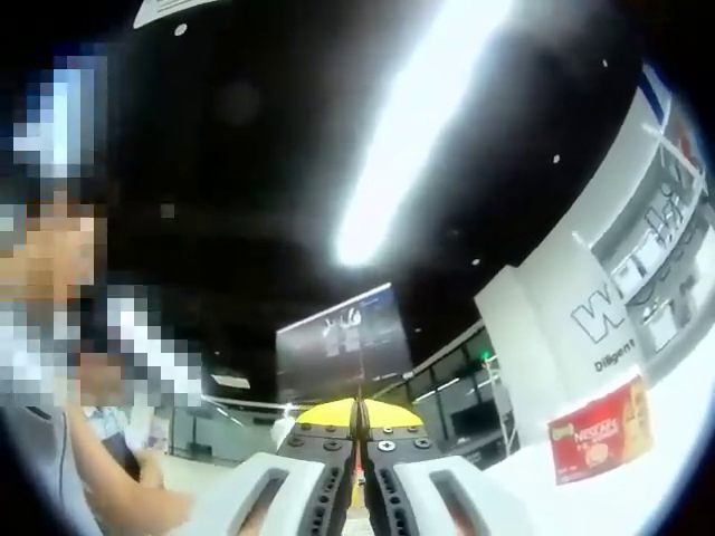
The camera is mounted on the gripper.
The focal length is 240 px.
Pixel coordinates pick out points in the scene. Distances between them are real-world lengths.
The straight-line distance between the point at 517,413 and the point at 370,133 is 3.1 metres.
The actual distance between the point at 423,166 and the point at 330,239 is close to 1.1 metres.
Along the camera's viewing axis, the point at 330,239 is 2.2 metres out.
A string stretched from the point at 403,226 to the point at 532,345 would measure 1.9 metres.
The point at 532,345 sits 2.0 metres from the camera.
